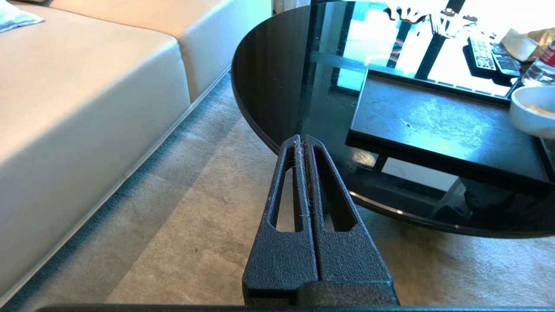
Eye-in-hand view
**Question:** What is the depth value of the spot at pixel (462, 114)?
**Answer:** It's about 0.600 metres away.

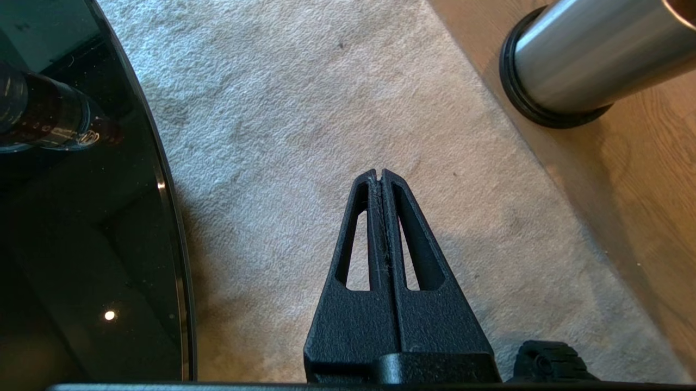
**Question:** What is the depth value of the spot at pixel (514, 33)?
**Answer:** It's about 0.646 metres away.

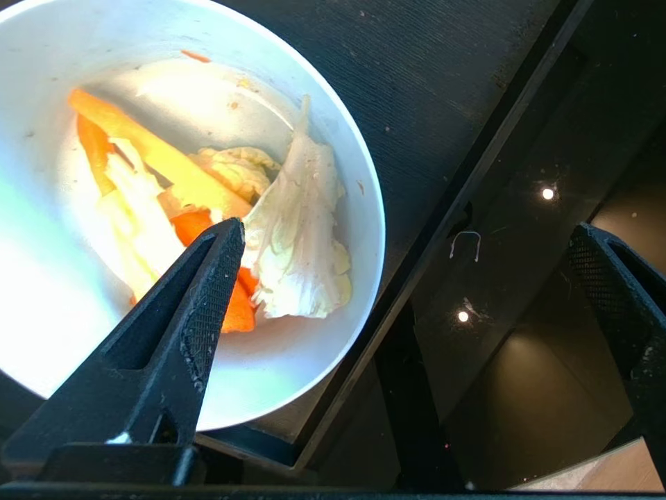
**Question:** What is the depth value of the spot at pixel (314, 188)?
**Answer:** It's about 0.145 metres away.

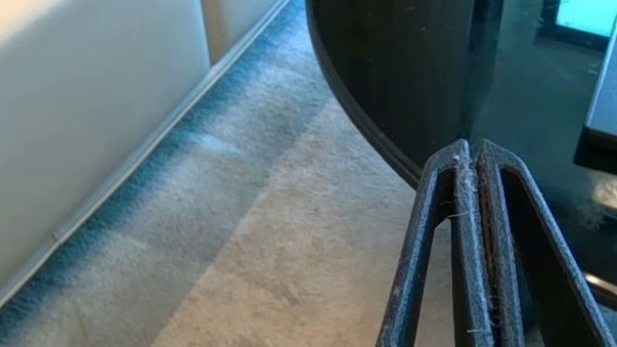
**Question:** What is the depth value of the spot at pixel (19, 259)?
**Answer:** It's about 0.854 metres away.

